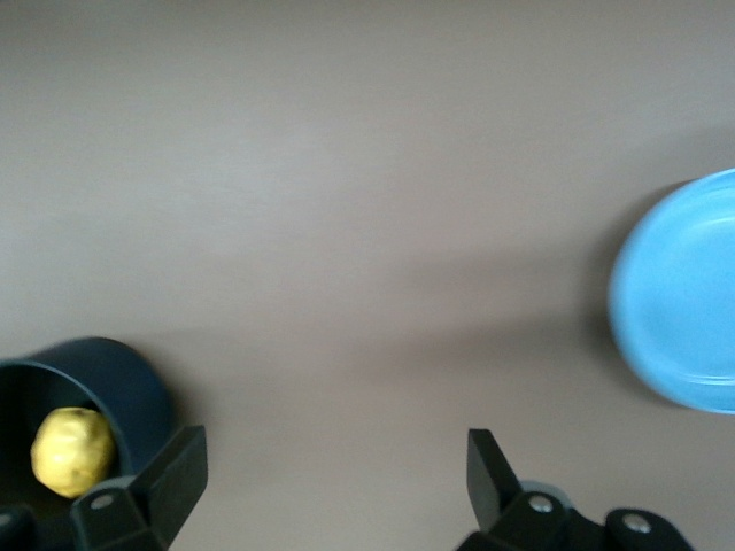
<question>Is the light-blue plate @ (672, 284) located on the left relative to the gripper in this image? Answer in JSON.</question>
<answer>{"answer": false}</answer>
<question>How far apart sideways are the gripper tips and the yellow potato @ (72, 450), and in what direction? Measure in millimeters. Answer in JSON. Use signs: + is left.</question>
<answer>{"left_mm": 241}</answer>
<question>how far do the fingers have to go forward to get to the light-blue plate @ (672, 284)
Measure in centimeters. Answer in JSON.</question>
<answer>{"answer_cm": 19.7}</answer>
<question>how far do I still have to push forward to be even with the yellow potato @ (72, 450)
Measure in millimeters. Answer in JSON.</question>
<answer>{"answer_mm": 202}</answer>
